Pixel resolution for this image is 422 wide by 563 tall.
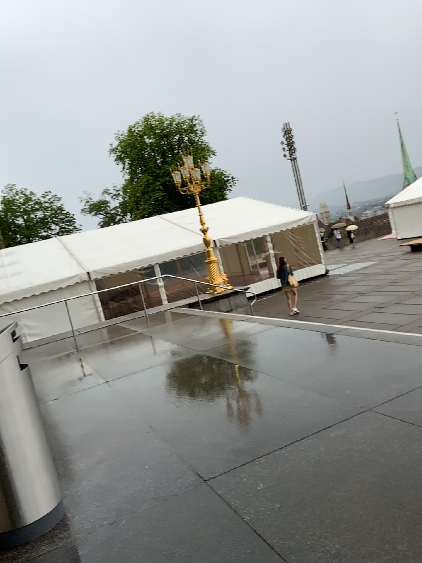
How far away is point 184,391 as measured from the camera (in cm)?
480

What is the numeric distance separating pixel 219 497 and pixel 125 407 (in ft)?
7.01

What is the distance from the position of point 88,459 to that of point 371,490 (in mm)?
2196

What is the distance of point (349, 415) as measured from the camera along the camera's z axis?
3.51 metres

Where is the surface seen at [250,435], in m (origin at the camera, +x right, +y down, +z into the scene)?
(0.29, 1.17, 3.54)

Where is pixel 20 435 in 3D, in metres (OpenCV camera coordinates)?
(-1.13, 0.91, 2.76)

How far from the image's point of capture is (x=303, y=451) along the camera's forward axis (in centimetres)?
312

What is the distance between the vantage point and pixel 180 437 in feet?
12.3

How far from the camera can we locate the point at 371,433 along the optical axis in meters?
3.15

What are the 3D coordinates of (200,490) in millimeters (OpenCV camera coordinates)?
(-73, 1308, 2922)

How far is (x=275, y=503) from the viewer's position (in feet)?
8.52

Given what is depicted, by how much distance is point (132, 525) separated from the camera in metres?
2.71

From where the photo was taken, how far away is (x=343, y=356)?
16.3ft

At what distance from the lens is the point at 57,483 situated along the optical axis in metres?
3.29
